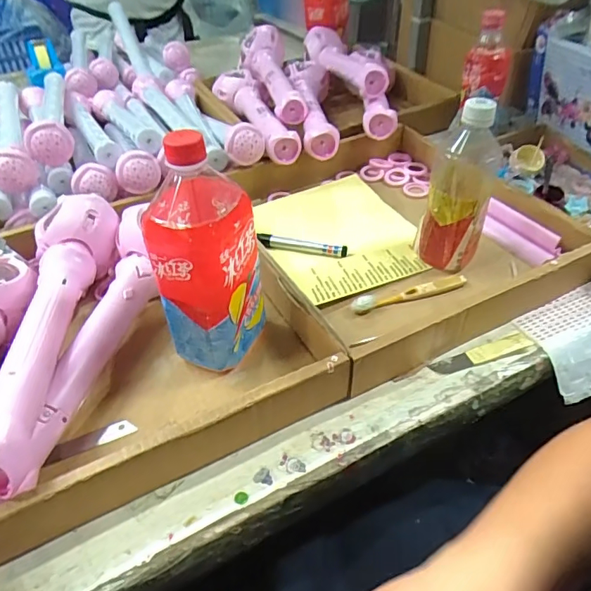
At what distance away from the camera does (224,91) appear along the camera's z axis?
2.782 feet

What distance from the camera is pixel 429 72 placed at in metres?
1.167

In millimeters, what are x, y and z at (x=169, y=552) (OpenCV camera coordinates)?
(-92, 189, 359)

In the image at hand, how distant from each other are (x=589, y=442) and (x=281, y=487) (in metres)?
0.227

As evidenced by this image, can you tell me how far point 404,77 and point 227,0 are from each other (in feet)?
3.560

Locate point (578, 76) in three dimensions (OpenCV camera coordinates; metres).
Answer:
(0.399, -0.308, 0.689)

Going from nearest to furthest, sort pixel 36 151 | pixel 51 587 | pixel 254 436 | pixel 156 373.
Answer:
pixel 51 587 < pixel 254 436 < pixel 156 373 < pixel 36 151

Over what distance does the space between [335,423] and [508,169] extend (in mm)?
499

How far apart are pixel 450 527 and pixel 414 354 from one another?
174 mm

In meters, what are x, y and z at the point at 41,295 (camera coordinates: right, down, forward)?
(-0.231, 0.000, 0.445)

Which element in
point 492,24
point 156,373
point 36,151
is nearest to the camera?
point 156,373

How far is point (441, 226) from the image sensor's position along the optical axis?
0.549 m

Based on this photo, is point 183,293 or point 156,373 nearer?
point 183,293

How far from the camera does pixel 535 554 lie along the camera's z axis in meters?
0.259

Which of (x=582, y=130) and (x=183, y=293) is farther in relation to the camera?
(x=582, y=130)

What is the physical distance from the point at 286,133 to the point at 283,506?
0.475 meters

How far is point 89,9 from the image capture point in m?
1.179

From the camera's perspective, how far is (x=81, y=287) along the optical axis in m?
0.492

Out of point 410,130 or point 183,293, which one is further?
point 410,130

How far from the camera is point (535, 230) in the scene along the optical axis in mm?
586

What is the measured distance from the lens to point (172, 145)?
14.04 inches

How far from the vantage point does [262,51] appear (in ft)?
2.841

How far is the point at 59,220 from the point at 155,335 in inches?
6.30
